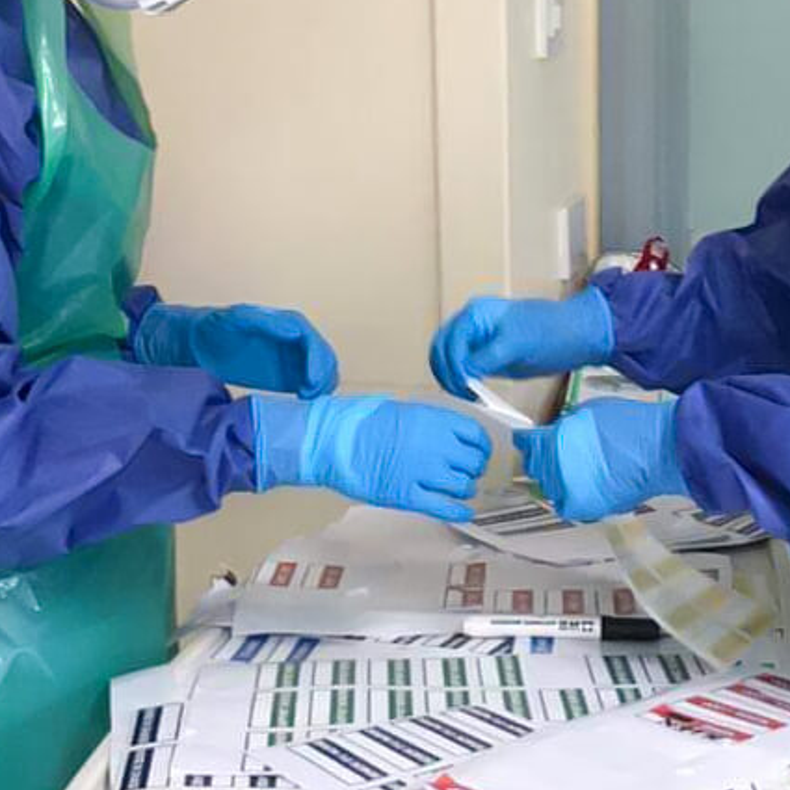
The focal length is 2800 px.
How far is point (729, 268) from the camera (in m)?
2.060
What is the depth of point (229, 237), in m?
2.349
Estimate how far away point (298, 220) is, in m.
2.333
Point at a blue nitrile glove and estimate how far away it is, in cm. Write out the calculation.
Position in the image: (372, 450)
Edge pixels: (257, 434), (484, 467)
Size in the image = √((484 − 257)² + (467 − 434)²) = 229 px
Physical size ≈ 15.0 cm
Depth = focal length × physical size ÷ size in the image = 2800 × 15.0 ÷ 229 = 183.4 cm
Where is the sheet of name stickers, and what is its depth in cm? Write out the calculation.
Position in the image: (421, 584)
Edge pixels: (240, 592), (729, 584)
Size in the image = √((729 − 240)² + (592 − 584)²) = 489 px
Physical size ≈ 34.1 cm
Depth = focal length × physical size ÷ size in the image = 2800 × 34.1 ÷ 489 = 195.3 cm
